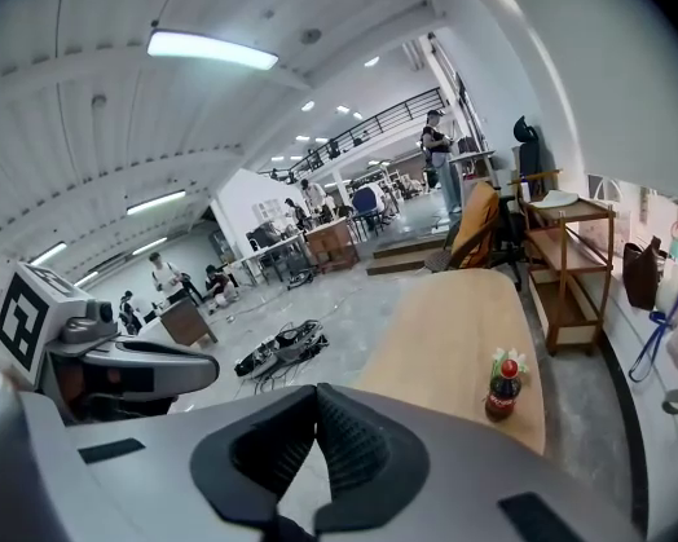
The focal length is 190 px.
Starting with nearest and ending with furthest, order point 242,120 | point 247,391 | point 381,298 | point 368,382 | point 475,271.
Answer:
point 368,382 → point 475,271 → point 247,391 → point 381,298 → point 242,120

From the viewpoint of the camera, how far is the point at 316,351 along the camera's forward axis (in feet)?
4.94

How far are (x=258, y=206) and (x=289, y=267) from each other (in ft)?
7.31

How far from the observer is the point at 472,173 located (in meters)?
2.41

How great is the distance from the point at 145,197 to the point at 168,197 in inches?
22.32

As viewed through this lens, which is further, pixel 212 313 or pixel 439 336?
pixel 212 313

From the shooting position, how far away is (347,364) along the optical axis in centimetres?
127.6

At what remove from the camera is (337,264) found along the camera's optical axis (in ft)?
10.93

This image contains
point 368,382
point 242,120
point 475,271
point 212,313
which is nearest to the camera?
point 368,382

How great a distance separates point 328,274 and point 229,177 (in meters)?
3.13

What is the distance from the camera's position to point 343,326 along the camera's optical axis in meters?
1.73

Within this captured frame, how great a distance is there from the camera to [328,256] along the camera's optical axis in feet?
11.53

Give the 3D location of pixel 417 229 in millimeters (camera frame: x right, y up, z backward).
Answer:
(1196, 638, -2935)

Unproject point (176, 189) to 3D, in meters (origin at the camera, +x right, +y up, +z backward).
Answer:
(-3.303, 1.795, -3.173)

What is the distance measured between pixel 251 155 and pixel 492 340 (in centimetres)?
439.1

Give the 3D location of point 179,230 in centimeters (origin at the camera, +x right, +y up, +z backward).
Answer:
(-436.7, 121.6, -439.6)

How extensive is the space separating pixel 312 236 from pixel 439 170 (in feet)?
7.34

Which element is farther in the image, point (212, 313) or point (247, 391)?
point (212, 313)

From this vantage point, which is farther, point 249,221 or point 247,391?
point 249,221

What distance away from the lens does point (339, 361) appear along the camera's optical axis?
132.2 centimetres

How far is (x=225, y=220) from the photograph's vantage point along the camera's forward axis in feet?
14.61

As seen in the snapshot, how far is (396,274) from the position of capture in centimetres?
231.6

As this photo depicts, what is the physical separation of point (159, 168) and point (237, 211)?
7.605ft
